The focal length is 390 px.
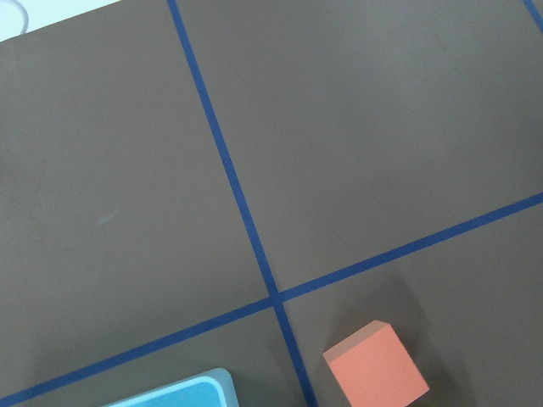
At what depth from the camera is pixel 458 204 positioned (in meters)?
0.43

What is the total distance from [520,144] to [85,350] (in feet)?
1.71

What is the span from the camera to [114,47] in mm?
479

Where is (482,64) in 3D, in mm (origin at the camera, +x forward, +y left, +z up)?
(462, -248, 165)

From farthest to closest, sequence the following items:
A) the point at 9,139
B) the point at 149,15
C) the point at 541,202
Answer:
the point at 149,15 → the point at 9,139 → the point at 541,202

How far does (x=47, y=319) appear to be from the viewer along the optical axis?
0.41m

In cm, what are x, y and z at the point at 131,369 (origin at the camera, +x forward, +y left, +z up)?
(40.0, 14.2, -16.7)

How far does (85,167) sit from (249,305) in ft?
0.80

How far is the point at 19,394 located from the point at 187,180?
10.92 inches

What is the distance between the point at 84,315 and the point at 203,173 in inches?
7.69

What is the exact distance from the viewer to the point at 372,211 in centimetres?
42.8

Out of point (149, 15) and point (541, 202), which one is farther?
point (149, 15)

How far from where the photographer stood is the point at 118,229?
431 mm

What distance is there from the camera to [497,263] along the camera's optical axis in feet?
1.35

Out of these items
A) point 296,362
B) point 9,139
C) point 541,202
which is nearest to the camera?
point 296,362

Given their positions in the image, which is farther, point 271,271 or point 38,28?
point 38,28

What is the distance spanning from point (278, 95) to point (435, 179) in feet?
0.66

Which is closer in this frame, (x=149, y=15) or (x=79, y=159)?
(x=79, y=159)

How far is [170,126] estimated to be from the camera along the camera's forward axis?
17.92 inches

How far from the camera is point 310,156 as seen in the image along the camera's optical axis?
0.44 metres

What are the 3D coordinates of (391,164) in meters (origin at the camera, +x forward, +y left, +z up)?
(0.439, -0.134, 0.046)

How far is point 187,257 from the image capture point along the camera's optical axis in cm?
42.3

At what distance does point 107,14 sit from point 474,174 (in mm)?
478
